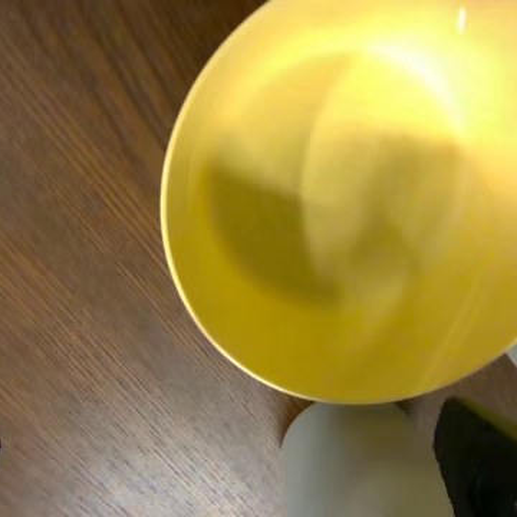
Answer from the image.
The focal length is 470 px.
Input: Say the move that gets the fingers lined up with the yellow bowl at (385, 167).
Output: 60 millimeters right and 28 millimeters up.
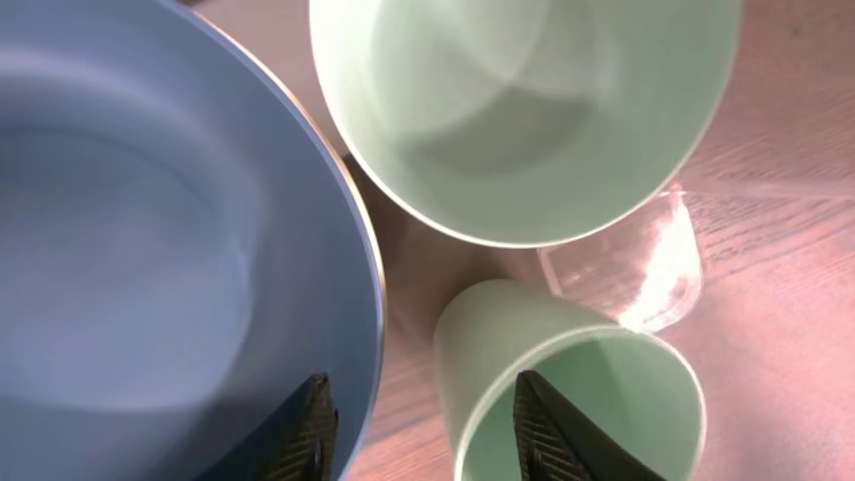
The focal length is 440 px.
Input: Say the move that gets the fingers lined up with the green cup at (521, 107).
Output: 36 millimeters right and 45 millimeters up.
